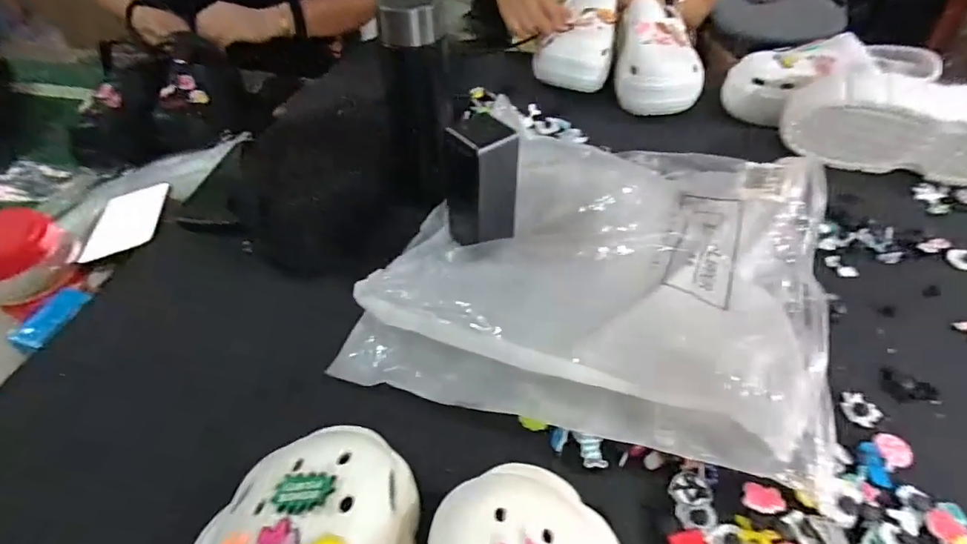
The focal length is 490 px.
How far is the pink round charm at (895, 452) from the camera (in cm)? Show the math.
Opposite edges: (883, 433), (903, 468)
Real size: about 3.0 cm
Apparent size = sqrt((903 - 883)^2 + (468 - 433)^2) = 40 px
Depth = focal length * real size / apparent size = 490 * 3.0 / 40 = 36.8 cm
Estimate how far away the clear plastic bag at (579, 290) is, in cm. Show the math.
Opposite edges: (354, 286), (829, 399)
Real size: about 43.2 cm
Apparent size = sqrt((829 - 354)^2 + (399 - 286)^2) = 488 px
Depth = focal length * real size / apparent size = 490 * 43.2 / 488 = 43.4 cm
